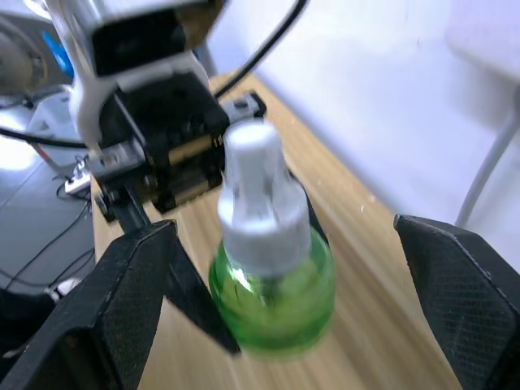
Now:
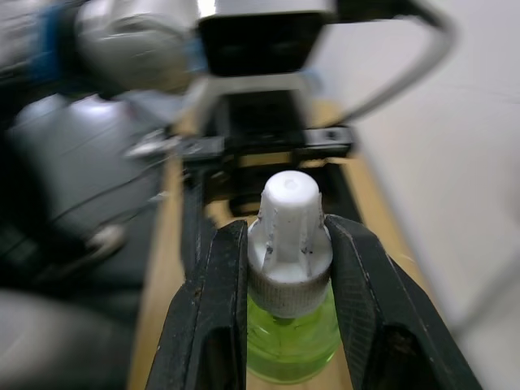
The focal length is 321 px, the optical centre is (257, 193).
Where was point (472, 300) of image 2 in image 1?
[447, 213]
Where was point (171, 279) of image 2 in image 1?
hidden
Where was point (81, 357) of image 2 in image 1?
out of view
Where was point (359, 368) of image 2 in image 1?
on the gripper
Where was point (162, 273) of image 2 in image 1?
hidden
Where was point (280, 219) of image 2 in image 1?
moved
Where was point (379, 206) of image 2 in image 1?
[324, 155]
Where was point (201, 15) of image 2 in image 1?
moved
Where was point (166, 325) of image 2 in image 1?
on the gripper
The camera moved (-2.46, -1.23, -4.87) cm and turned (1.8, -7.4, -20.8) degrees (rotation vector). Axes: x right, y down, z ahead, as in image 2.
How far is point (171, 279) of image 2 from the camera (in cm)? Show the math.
In image 1: hidden, so can't triangulate
Depth by eye ≈ 35.6 cm
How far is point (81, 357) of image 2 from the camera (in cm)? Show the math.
In image 1: out of view, so can't triangulate
Depth by eye ≈ 38.5 cm
